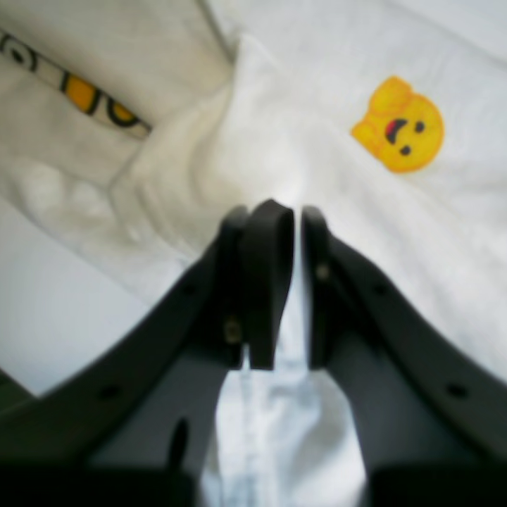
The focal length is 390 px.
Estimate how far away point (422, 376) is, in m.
0.061
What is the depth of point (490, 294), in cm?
14.9
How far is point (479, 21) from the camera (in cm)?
15.0
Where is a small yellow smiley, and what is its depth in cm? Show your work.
Pixel: (398, 131)
Endpoints: (369, 104), (435, 154)
Span in pixels = sqrt((435 - 369)^2 + (154 - 104)^2) = 83 px
True span ≈ 3.4 cm
Depth = focal length * true span / span in pixels = 390 * 3.4 / 83 = 16.0 cm
